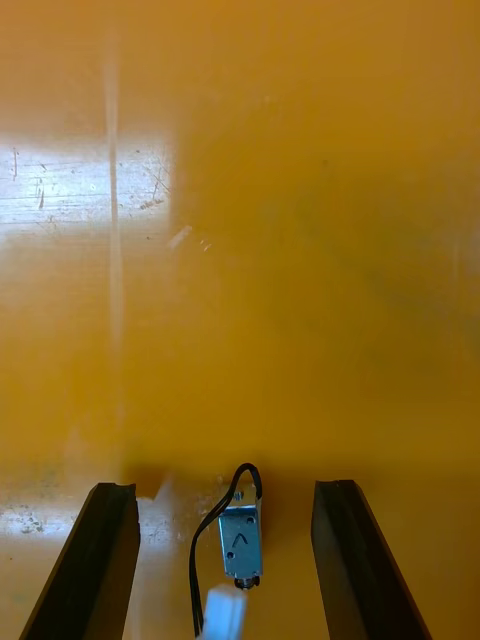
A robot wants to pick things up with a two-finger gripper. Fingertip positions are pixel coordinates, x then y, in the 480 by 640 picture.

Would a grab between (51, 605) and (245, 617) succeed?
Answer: No

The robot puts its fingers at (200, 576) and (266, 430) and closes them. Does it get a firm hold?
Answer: No

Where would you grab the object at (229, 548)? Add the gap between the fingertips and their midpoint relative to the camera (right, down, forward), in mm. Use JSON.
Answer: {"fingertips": [[147, 524], [318, 516]], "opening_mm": 48, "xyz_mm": [0, 58, 108]}

